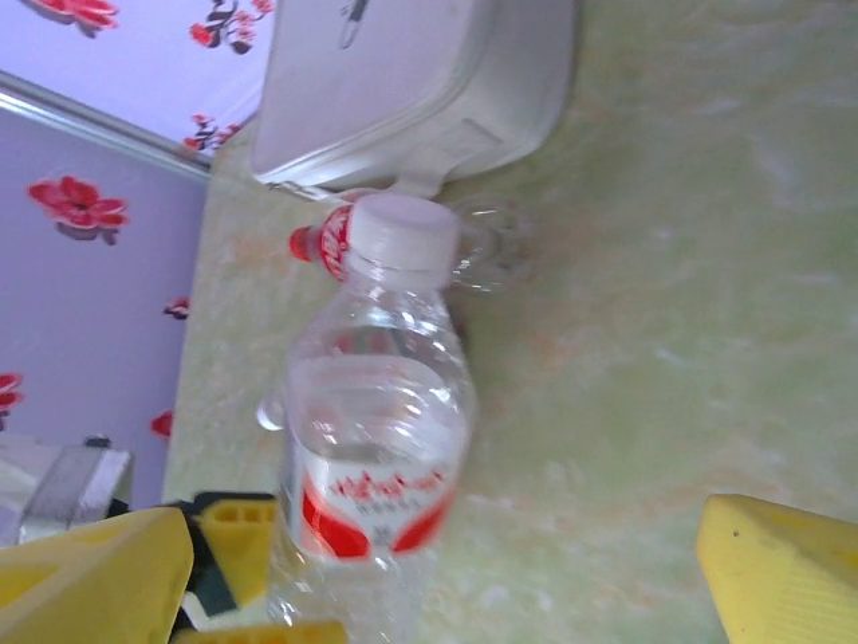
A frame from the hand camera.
<question>Looking at this frame, how far are the fingertips from the red-capped bottle near (319, 238)? (Unit: mm) No need to be exact. Spell it out.</question>
<answer>Three hundred twenty-eight millimetres</answer>
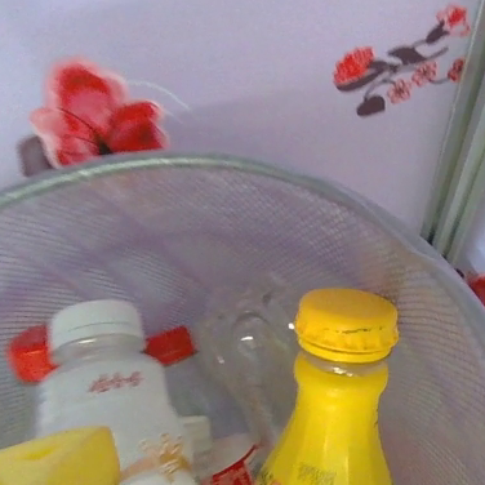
<question>Looking at this frame, how far are the fingertips from the white bottle near (138, 405)? (Unit: mm) No need to be exact. Spell it out.</question>
<answer>One hundred thirty-six millimetres</answer>
